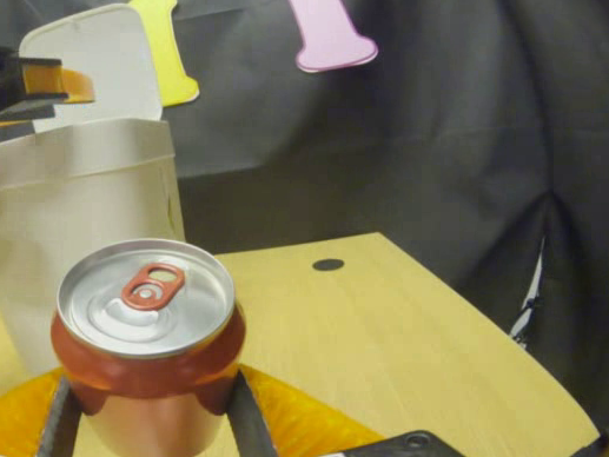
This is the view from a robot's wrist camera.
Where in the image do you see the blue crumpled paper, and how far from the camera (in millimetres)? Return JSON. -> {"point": null, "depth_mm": null}
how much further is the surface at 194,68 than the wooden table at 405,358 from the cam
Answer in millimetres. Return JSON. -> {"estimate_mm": 313}
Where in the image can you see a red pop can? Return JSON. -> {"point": [147, 370]}
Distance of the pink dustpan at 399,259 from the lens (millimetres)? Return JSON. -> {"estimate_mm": null}
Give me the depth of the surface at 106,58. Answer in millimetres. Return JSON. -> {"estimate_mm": 370}
